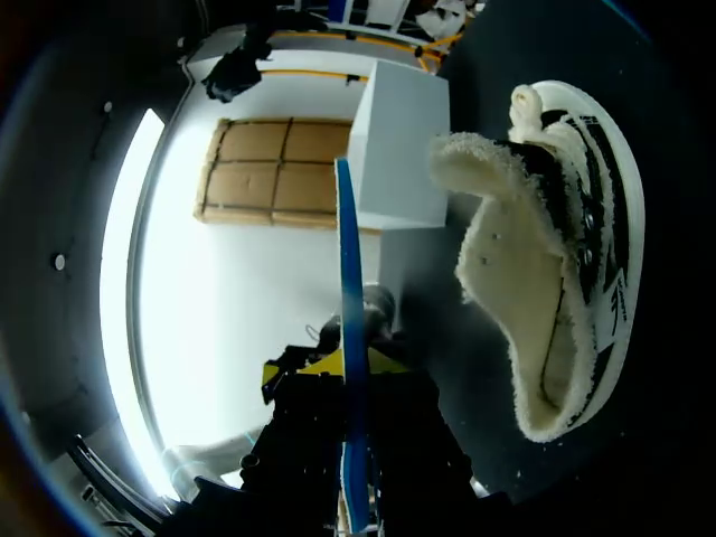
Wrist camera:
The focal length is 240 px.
Query: Kindly provide the distance between pixel <233, 395> and pixel <256, 253>. Use cm.
Result: approximately 109 cm
Query: How far away does pixel <201, 141> sit from the point where this was shot, in cm?
Result: approximately 145 cm
Query: What distance is pixel <256, 253> from the camera at, in cm?
Result: approximately 149 cm
Query: Please tell me the depth of pixel <312, 312> as seen from the camera. Use cm.
Result: approximately 153 cm
Query: Give me the depth of pixel <199, 229>. Use cm.
Result: approximately 143 cm
Query: I'd like the distance from the camera to pixel <256, 357>. Use cm.
Result: approximately 145 cm
Query: How far is pixel <233, 395> from where the picture was taken, in cm?
Result: approximately 140 cm
Query: What's the distance to pixel <255, 215> from the camera position, in cm?
Result: approximately 140 cm
